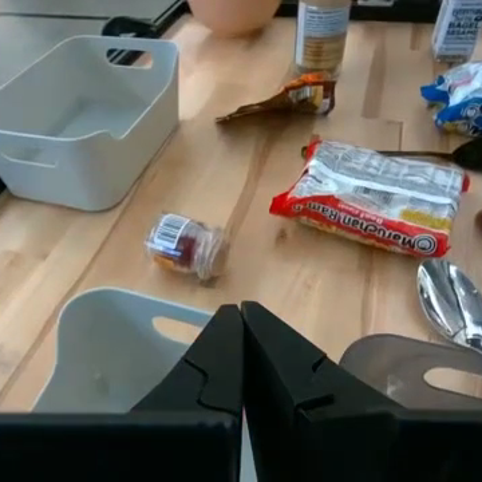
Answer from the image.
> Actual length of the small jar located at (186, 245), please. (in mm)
Approximately 57 mm
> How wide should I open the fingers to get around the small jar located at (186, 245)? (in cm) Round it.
Approximately 4 cm
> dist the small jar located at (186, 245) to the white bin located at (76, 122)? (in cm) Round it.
Approximately 27 cm
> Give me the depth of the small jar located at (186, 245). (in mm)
Approximately 311 mm
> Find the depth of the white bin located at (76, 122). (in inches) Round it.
Approximately 20 in
